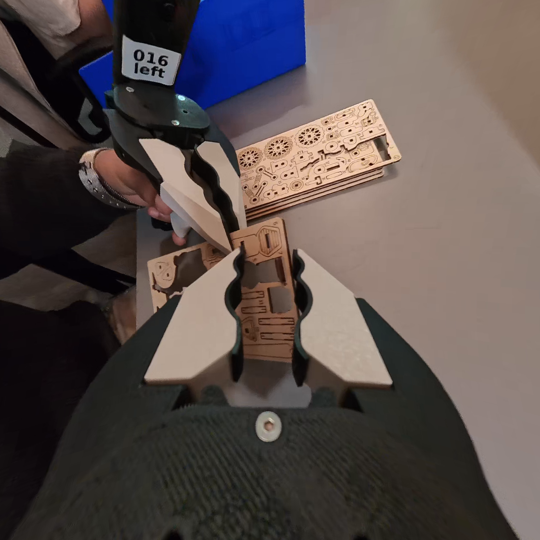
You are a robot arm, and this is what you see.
The range from the camera to the sheet seen at (x=263, y=321) is 14.5 centimeters.
From the lens, the grey table seen at (x=438, y=204) is about 19.9 centimeters away.
In camera coordinates, the blue bin seen at (x=242, y=44) has a depth of 27.7 centimeters.
Looking at pixel (x=124, y=124) and pixel (x=101, y=323), the camera sits closer to pixel (x=124, y=124).
Relative to the camera, pixel (x=284, y=77) sits at a depth of 31.7 centimeters.
In the depth comparison of pixel (x=182, y=388) and pixel (x=275, y=114), the closer one is pixel (x=182, y=388).
